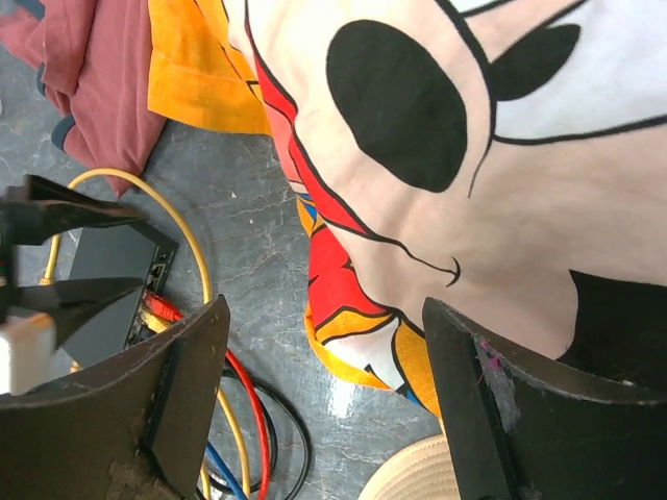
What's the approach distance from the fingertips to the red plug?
Around 0.120 meters
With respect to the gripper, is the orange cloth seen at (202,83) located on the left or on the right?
Left
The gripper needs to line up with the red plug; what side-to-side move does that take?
Left: 0.153 meters
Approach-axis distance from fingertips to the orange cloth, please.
Around 0.217 meters
